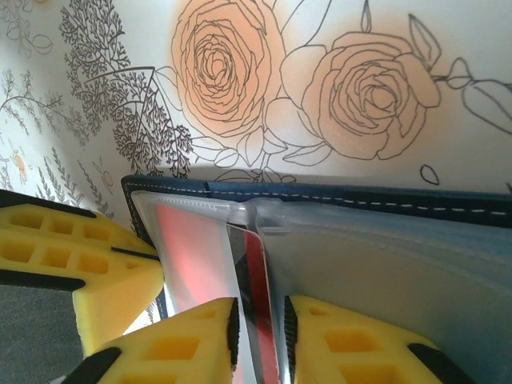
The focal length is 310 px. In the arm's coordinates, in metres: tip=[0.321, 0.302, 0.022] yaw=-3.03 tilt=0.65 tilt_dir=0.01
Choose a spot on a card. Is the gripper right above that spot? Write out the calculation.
Card: at (256, 264)
Spot straight below the gripper: (270, 302)
Offset right in the image ≈ -0.006 m
Offset up in the image ≈ 0.012 m
Image right, in the arm's axes = (cos(yaw), sin(yaw)) = (cos(-3.03), sin(-3.03)) = (-0.994, -0.111)
Image up, in the arm's axes = (-sin(yaw), cos(yaw)) = (0.111, -0.994)
Move = offset right · image right + offset up · image up = -0.006 · (-0.994, -0.111) + 0.012 · (0.111, -0.994) = (0.007, -0.011) m
Target = tip + move = (0.321, 0.302) + (0.007, -0.011) = (0.328, 0.291) m
Length of the move = √(0.007² + (-0.011)²) = 0.013 m
Lined up (within 0.02 m)? 0.013 < 0.02, so yes
